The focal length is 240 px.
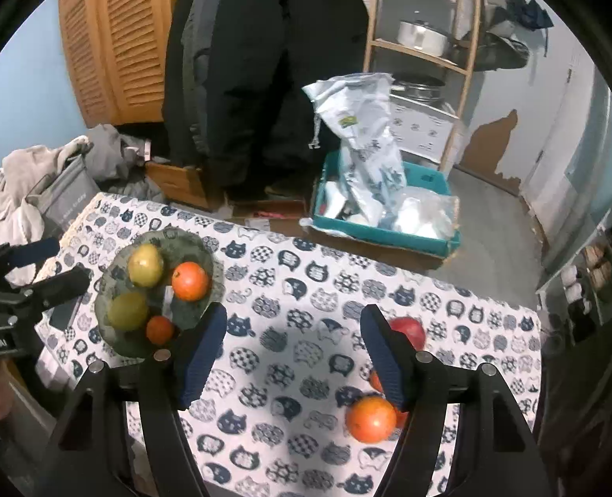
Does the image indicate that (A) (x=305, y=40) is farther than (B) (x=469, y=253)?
No

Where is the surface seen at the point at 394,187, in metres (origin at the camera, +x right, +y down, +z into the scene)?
(0.214, -0.146, 0.542)

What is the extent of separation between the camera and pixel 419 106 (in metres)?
0.517

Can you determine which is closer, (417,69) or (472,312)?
(472,312)

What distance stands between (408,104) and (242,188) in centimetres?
64.6

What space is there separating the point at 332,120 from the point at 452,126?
380mm

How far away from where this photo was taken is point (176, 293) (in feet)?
1.073

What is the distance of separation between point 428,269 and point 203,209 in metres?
0.861

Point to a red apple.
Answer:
(409, 331)

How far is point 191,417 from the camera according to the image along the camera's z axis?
236 mm

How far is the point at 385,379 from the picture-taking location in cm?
7.6

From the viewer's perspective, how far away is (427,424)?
4.6 cm

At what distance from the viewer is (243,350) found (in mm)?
304

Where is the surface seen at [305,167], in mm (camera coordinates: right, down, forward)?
(0, -214, 617)

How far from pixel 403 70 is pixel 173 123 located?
0.798m

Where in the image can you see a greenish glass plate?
[185, 236]

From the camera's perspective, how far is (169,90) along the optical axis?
46.9 cm

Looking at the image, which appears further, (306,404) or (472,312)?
(472,312)

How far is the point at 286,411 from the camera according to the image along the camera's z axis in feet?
0.888
